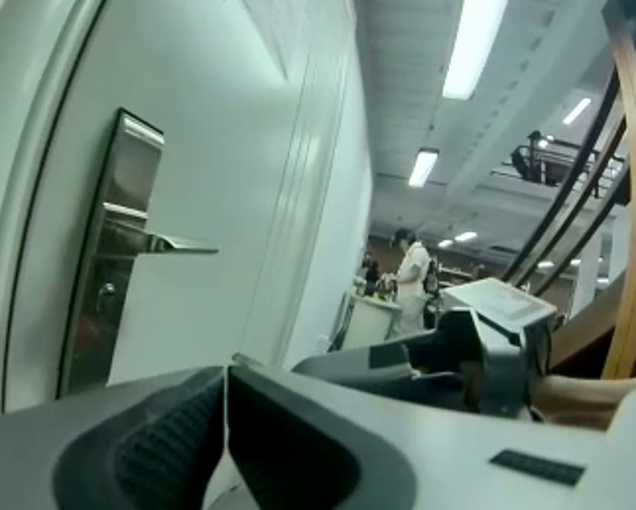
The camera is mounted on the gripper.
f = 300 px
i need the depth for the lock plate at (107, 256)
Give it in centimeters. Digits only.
25.1
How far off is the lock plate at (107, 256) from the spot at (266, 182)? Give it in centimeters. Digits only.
43.2
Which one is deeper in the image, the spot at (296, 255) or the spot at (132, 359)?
spot at (296, 255)
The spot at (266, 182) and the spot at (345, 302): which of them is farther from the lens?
spot at (345, 302)
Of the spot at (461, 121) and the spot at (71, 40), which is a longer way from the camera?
spot at (461, 121)
